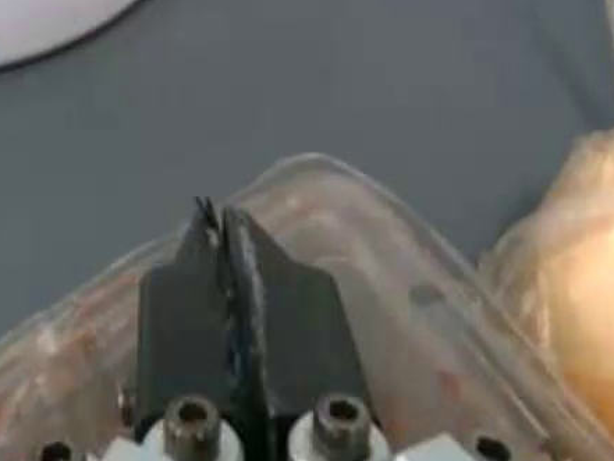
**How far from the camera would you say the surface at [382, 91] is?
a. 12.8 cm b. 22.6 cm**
b. 22.6 cm

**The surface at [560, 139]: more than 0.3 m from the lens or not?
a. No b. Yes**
a. No

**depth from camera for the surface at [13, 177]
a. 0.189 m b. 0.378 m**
a. 0.189 m

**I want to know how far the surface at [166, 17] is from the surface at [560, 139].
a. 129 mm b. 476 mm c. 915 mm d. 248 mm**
a. 129 mm

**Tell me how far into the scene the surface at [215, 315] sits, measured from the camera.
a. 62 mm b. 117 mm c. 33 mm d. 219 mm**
b. 117 mm

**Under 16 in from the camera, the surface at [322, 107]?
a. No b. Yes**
b. Yes

